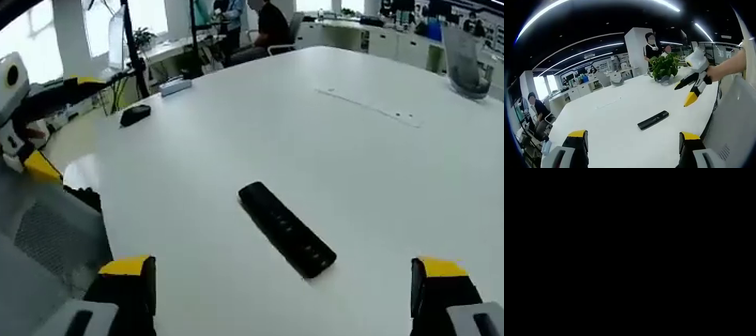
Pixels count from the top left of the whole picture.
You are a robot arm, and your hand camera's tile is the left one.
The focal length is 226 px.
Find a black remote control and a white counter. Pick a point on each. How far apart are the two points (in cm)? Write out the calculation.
Black remote control: pixel (287, 229), depth ≈ 24.4 cm
White counter: pixel (393, 191), depth ≈ 29.5 cm
Difference in the image plane ≈ 15.7 cm
Depth difference = 29.5 − 24.4 = 5.1 cm
Total distance = √(difference in the image plane² + depth difference²) = √(15.7² + 5.1²) = 16.5 cm
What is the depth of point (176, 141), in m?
0.43
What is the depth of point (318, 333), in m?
0.16
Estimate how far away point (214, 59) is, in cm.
210.4
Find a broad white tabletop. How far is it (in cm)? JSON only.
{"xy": [371, 169], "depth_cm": 33.4}
